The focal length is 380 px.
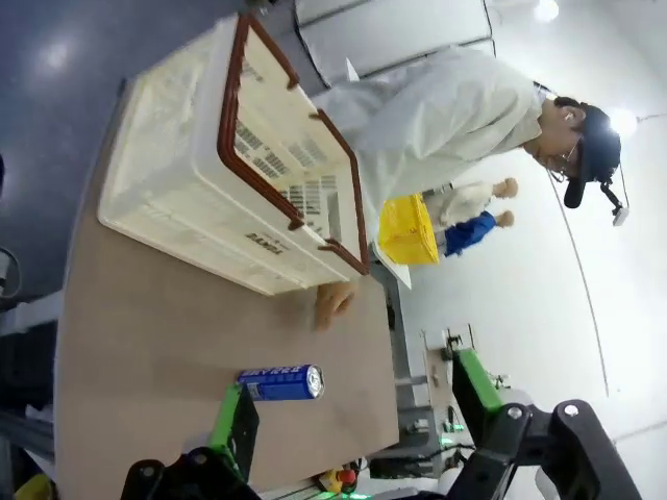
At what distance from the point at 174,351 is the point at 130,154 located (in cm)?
25.8

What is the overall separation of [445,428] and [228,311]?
2617 mm

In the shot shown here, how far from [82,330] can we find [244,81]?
0.412 metres

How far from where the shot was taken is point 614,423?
10.122 ft

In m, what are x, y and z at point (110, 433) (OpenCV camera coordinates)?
(-0.243, 0.194, 0.330)

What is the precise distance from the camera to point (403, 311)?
4801 millimetres

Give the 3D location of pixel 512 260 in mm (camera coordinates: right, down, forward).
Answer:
(2151, 57, 4206)

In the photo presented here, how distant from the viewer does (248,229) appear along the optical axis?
1.474 feet

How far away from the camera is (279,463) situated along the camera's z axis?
23.43 inches

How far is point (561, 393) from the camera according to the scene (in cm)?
353.5

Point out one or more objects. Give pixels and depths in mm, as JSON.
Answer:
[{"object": "can", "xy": [281, 382], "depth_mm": 526}, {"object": "basket", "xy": [167, 177], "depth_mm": 351}]

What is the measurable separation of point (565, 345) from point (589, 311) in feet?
1.562

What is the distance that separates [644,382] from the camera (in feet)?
9.866

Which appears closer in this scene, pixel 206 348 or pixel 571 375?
pixel 206 348

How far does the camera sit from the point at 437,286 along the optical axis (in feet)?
15.163

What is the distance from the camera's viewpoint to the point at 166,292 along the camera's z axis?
46.7 cm

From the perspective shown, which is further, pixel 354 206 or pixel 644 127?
pixel 644 127
